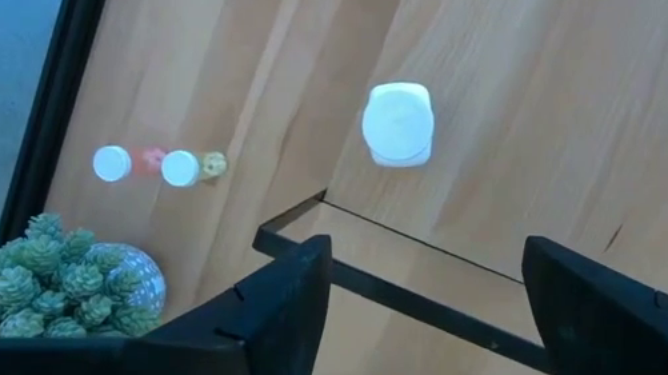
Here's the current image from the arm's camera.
In a mirrored copy of the camera image, which side of the green plant would the white cap @ (399, 123) appear on: right or left?
left
Suppose a toy car drives from the green plant straight to the photo's right side. Does it have to cross the middle of the photo?
yes
With a dark bar growing down from the image's top, would the green plant stay uncovered longer than the white cap @ (399, 123)?
yes
